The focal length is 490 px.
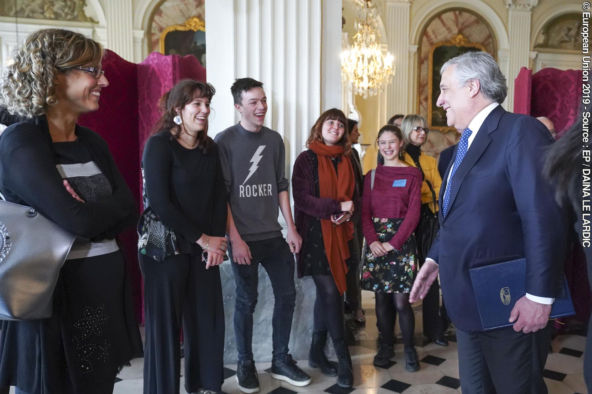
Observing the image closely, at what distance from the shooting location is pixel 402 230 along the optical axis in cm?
305

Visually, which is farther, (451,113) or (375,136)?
(375,136)

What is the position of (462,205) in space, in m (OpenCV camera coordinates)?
(0.57, 0.03, 1.66)

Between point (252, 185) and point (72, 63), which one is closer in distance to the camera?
point (72, 63)

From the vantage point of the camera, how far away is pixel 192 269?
2.42 m

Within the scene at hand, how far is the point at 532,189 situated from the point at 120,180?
1.43m

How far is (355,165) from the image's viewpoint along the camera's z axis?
3.48 meters

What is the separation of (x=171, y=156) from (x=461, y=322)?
1.46m

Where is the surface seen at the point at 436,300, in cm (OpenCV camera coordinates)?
(101, 75, 352)

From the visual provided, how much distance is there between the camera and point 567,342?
355 centimetres

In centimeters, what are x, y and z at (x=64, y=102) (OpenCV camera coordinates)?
(-78, -32, 164)

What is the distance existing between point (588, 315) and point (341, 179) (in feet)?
7.24

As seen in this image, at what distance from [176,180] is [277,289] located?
3.19 ft

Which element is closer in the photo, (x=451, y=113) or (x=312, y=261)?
(x=451, y=113)

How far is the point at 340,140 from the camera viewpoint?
3.07m

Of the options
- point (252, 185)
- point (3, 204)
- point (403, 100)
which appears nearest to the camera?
point (3, 204)

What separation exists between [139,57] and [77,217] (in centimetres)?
765

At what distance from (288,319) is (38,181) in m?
1.80

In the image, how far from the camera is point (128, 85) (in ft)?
11.4

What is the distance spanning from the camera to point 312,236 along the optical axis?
294 cm

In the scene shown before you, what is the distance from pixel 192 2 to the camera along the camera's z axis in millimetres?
8547

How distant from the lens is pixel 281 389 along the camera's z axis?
9.27 ft

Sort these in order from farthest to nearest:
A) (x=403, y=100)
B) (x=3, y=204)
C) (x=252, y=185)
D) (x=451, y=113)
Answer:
(x=403, y=100) > (x=252, y=185) > (x=451, y=113) > (x=3, y=204)
